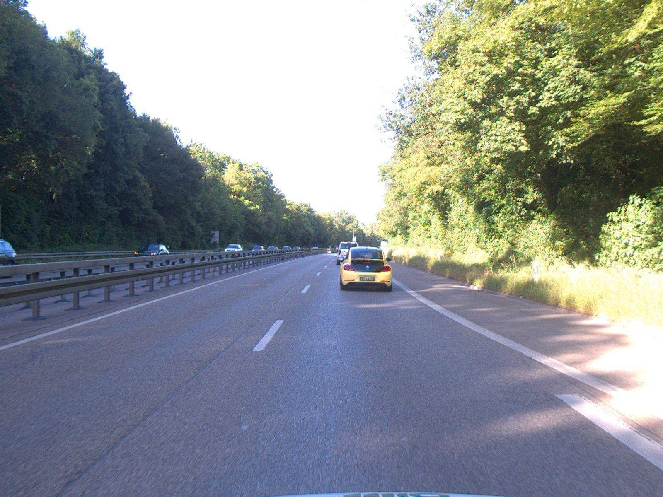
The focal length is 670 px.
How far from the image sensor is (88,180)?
62.3m

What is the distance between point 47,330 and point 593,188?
20.6 meters

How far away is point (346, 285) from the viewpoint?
2205 cm

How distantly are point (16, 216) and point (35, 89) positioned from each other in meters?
11.3

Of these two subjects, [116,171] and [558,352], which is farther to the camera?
[116,171]

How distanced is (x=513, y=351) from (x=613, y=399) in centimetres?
317

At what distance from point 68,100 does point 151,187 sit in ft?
68.0

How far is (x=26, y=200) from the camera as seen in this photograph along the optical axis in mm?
53413

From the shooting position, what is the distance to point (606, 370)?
842 cm

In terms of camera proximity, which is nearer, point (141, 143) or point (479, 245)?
point (479, 245)

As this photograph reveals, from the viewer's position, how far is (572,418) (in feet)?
20.0

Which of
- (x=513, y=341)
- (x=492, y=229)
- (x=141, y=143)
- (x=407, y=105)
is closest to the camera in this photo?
(x=513, y=341)

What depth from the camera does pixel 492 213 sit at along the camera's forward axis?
3844 centimetres

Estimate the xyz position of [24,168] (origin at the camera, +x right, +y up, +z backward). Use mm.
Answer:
(-25863, 6453, -57580)

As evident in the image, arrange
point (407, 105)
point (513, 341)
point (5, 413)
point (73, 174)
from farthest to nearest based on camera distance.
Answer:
point (73, 174) → point (407, 105) → point (513, 341) → point (5, 413)

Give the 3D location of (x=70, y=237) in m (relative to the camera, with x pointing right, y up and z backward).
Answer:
(-22.71, 0.87, -59.31)

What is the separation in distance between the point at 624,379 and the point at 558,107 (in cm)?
1286

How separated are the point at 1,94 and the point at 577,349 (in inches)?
1488

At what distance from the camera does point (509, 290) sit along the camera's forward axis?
2300 cm

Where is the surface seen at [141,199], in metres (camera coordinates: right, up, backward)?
(-19.62, 4.91, -70.24)

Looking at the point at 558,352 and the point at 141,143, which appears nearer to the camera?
the point at 558,352

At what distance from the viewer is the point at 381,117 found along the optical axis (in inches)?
1289

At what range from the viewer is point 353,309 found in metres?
16.1
